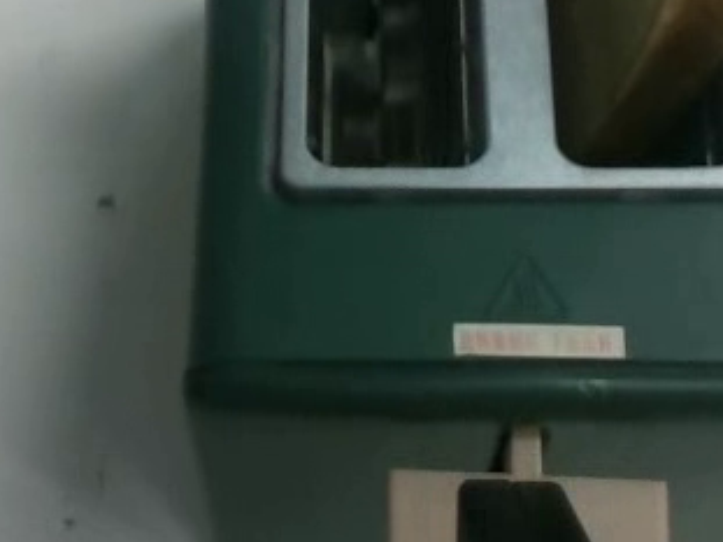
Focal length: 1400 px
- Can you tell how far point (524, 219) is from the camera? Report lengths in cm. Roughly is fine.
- approx. 27 cm
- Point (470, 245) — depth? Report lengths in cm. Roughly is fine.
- approx. 26 cm
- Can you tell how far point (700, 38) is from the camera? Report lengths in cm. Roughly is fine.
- approx. 28 cm
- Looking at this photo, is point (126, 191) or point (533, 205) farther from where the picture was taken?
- point (126, 191)
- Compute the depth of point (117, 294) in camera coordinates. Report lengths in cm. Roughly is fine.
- approx. 44 cm
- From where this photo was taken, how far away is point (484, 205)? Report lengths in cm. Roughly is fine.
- approx. 27 cm
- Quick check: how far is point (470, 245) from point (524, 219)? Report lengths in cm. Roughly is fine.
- approx. 1 cm
